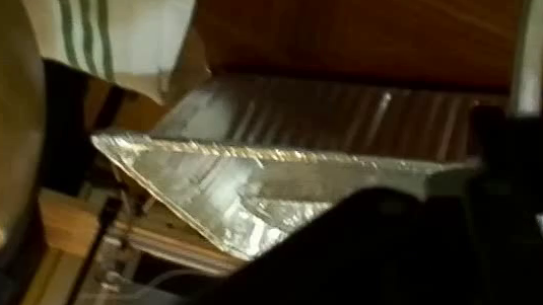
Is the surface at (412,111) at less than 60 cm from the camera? yes
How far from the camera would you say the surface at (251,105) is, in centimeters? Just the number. 40.4
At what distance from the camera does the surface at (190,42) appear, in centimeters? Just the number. 43.5
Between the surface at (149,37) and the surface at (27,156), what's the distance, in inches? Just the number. 4.6
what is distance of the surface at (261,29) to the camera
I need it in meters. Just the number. 0.402
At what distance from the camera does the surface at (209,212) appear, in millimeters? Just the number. 543
